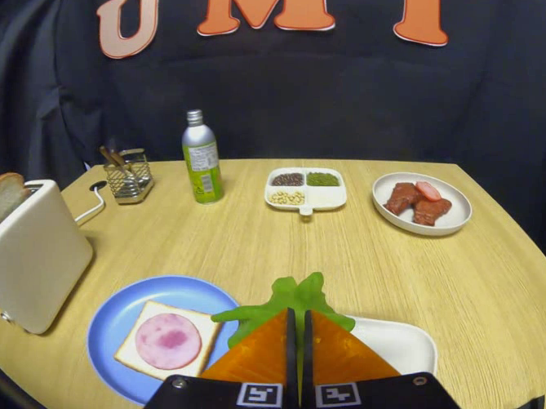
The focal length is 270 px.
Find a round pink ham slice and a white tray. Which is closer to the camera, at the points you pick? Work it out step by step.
Round pink ham slice: at (168, 343), depth ≈ 21.1 cm
White tray: at (324, 196), depth ≈ 49.6 cm
Depths: 21.1 < 49.6
Closer: round pink ham slice
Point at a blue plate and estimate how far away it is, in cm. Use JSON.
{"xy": [183, 292], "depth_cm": 28.5}
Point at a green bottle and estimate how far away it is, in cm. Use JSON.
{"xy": [197, 139], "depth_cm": 42.7}
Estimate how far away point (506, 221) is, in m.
0.44
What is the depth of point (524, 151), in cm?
60.1
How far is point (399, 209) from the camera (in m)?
0.45
